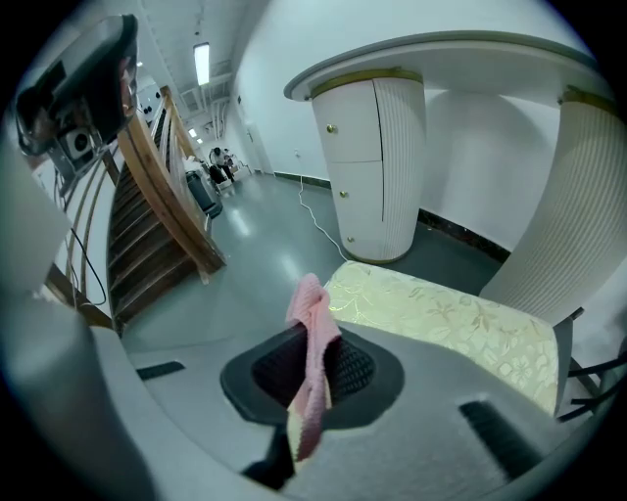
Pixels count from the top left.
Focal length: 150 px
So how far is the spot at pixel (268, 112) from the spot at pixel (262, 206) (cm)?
approx. 144.0 cm
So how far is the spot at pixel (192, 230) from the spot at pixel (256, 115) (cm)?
approx. 254.1 cm
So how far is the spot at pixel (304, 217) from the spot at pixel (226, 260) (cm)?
approx. 70.7 cm
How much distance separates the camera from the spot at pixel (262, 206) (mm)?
approx. 1656 mm
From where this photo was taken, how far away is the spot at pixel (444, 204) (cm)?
approx. 64.4 cm
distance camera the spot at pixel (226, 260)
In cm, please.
approx. 102.2 cm
